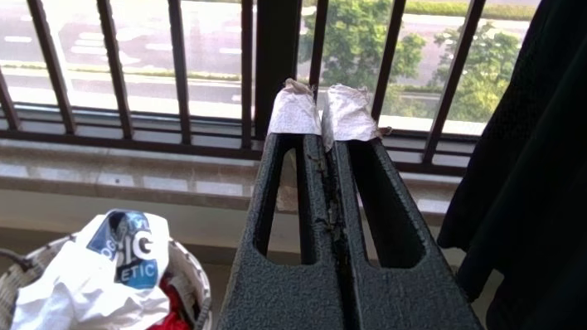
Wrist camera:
Q: Range to the point at column 166, row 315?
Options: 912 mm | 1638 mm | 5286 mm | 2943 mm
A: 912 mm
Q: Which one is closer up, the point at column 108, row 235 or the point at column 157, row 162?
Options: the point at column 157, row 162 | the point at column 108, row 235
A: the point at column 108, row 235
Q: Work out how far the point at column 172, row 307 is from the camera's viewpoint.
Options: 557 mm | 959 mm
A: 959 mm
Q: Measure how far the point at column 108, row 235 and the point at column 346, row 31 are from each other.
Options: 534 mm | 253 mm | 1128 mm
A: 534 mm
